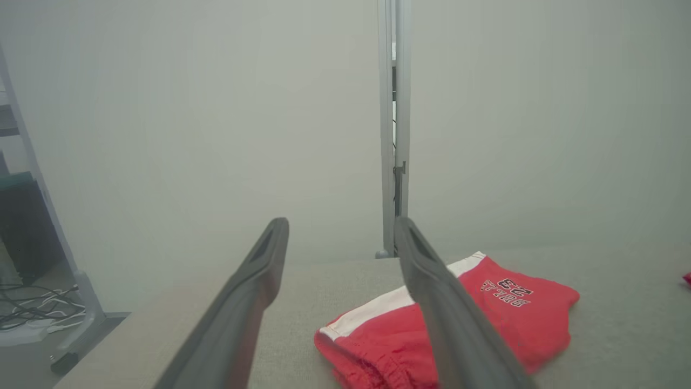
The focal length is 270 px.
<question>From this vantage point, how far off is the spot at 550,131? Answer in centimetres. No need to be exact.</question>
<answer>approximately 65 cm</answer>
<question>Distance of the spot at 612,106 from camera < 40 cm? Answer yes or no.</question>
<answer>no</answer>
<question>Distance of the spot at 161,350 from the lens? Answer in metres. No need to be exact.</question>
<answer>approximately 0.31 m</answer>
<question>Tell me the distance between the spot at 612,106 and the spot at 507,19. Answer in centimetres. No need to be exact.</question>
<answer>approximately 35 cm</answer>
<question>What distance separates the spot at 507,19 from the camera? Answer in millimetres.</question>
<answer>approximately 585 mm</answer>
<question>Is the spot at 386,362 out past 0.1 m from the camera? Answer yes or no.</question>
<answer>yes</answer>
